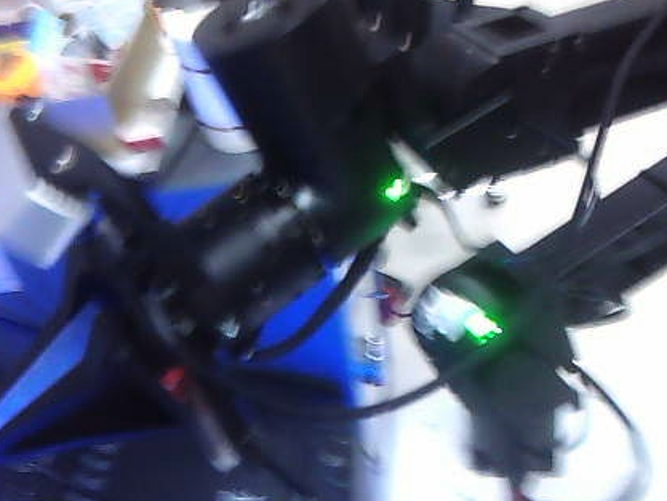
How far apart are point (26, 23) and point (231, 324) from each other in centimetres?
77.6

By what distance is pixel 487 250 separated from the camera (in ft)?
1.307

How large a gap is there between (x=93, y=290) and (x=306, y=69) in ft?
0.417

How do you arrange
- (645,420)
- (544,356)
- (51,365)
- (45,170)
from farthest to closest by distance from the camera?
(645,420) > (544,356) > (51,365) > (45,170)

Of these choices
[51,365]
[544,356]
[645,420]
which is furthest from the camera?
[645,420]

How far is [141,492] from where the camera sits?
0.630 meters

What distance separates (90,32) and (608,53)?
66.9 cm

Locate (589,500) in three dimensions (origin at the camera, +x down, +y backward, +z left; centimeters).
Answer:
(19.6, -57.0, -20.1)

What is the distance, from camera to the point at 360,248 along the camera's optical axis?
307 millimetres

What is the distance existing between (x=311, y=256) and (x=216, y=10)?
0.101 metres

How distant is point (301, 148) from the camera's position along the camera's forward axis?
0.272 meters

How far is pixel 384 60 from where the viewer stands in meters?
0.271

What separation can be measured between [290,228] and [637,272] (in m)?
0.193

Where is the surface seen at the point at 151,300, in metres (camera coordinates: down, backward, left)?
(0.019, -0.276, 0.069)

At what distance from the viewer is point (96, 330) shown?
283 mm

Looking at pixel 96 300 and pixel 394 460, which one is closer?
pixel 96 300

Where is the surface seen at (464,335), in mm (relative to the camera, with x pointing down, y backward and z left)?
(44, -374, -68)

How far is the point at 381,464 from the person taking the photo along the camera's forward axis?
24.25 inches

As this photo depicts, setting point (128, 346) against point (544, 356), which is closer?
point (128, 346)

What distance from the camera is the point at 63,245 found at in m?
0.256

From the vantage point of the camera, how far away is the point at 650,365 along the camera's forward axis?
66.3cm

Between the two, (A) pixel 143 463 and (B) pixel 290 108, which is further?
(A) pixel 143 463

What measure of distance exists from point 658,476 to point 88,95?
61.1 centimetres
